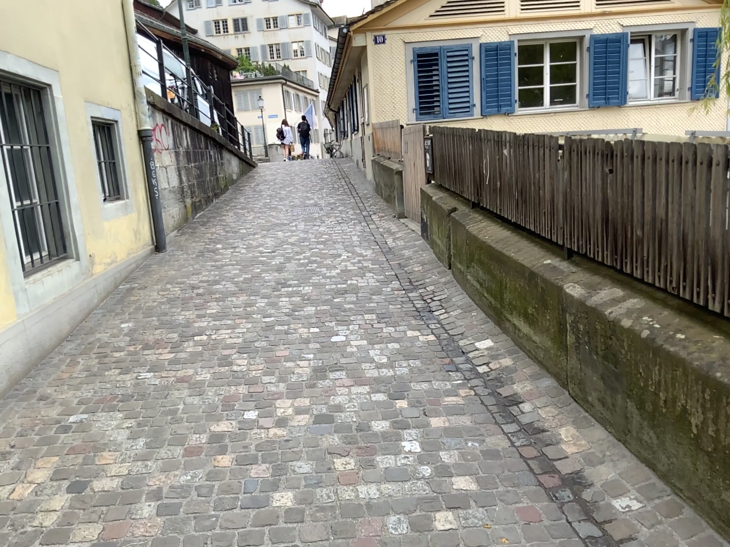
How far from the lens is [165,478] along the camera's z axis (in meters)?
2.52

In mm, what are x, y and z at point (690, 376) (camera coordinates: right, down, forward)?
(1122, 347, 2051)

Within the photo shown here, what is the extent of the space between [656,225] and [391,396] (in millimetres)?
1554

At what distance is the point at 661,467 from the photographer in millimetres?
2293

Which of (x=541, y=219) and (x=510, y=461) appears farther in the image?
(x=541, y=219)

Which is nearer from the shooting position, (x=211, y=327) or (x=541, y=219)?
(x=541, y=219)

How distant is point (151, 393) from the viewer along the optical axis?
3.35 metres

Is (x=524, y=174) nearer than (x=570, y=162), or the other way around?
(x=570, y=162)

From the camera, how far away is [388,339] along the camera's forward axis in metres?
4.05

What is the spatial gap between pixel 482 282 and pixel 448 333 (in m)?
0.51

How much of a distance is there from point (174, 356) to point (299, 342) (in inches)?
32.0

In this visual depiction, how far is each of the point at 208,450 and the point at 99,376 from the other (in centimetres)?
124

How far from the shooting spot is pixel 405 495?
237cm

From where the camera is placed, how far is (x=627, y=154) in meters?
2.54

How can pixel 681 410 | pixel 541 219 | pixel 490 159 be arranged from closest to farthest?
pixel 681 410 < pixel 541 219 < pixel 490 159

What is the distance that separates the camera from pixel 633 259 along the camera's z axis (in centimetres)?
257

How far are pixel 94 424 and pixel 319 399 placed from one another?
1127 mm

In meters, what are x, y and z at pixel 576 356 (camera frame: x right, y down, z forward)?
(1.03, 0.39, 2.88)

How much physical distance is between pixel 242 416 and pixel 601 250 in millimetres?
1916

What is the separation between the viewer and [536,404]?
9.82 ft

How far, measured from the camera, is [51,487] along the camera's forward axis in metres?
2.49

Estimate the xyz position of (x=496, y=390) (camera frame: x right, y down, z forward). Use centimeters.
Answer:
(73, 62, 320)

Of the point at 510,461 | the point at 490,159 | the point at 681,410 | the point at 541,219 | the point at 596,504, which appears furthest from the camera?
the point at 490,159
